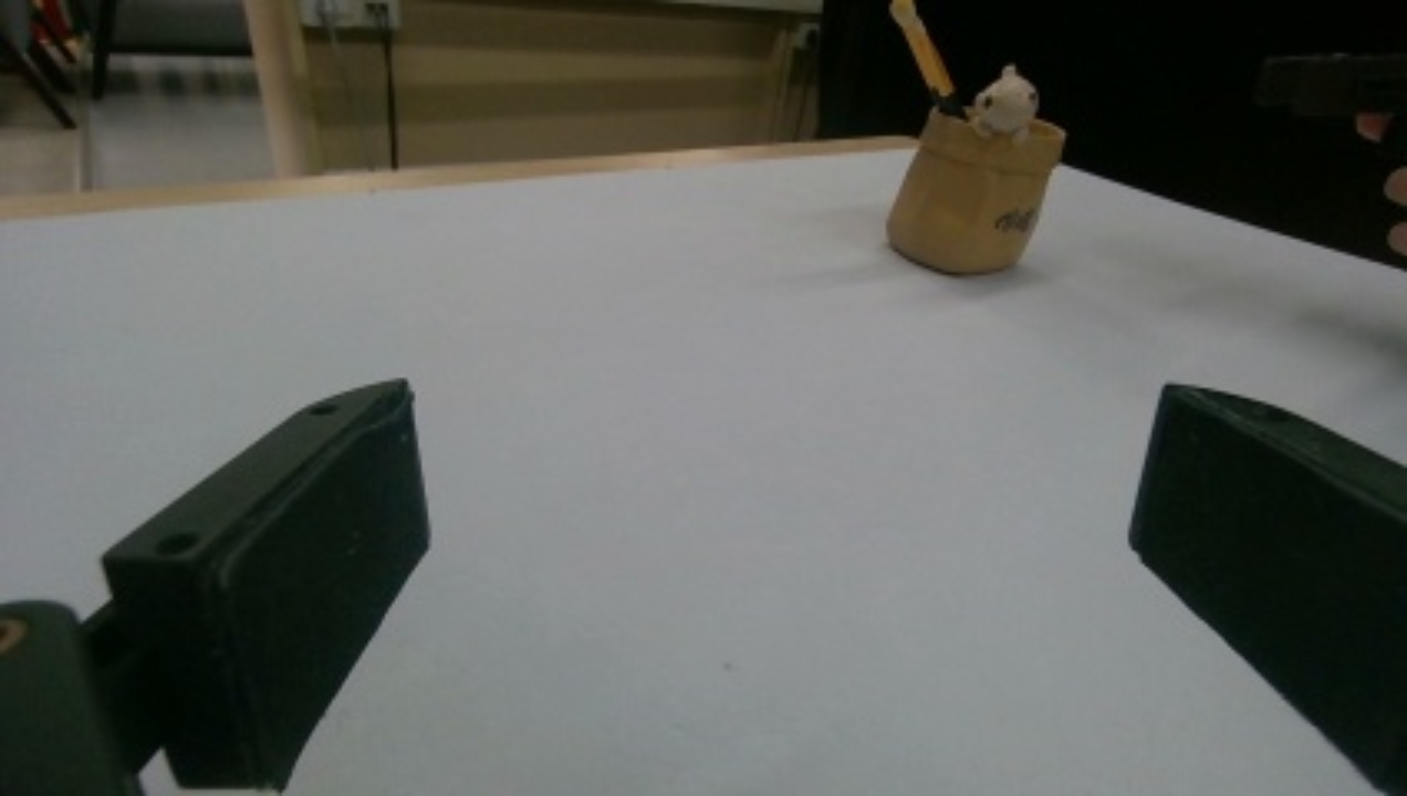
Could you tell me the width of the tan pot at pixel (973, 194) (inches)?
2.9 in
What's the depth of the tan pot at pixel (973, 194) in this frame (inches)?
14.9 in
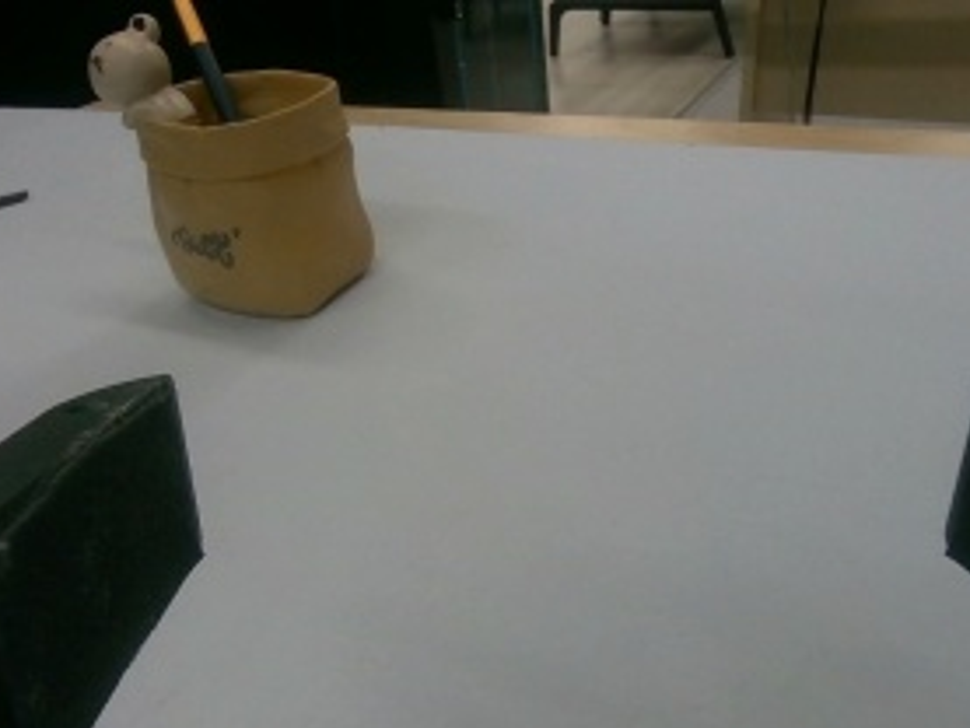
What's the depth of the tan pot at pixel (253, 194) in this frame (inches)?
10.6 in
